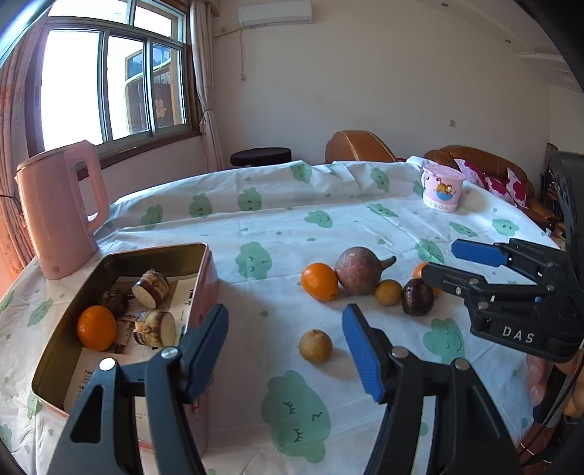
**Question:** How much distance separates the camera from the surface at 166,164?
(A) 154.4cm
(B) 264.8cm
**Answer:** A

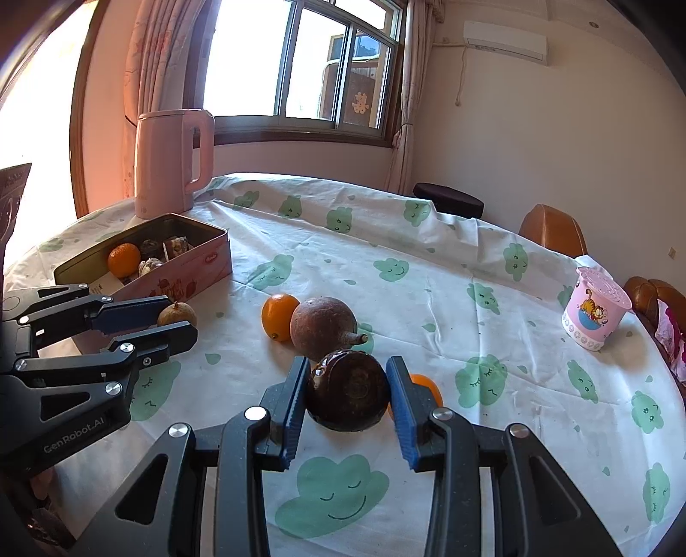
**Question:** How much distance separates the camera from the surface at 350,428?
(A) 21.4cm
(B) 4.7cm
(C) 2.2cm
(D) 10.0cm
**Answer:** D

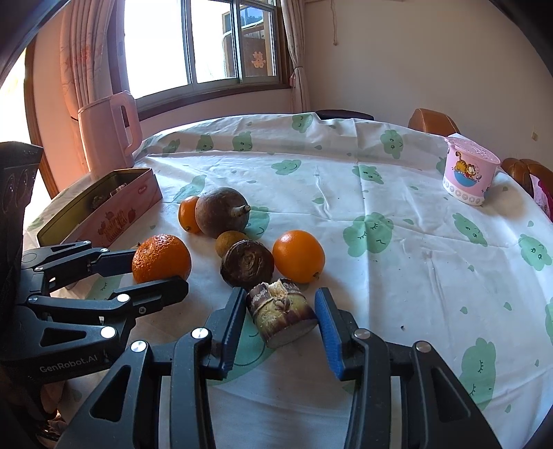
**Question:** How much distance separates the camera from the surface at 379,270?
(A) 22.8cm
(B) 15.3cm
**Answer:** B

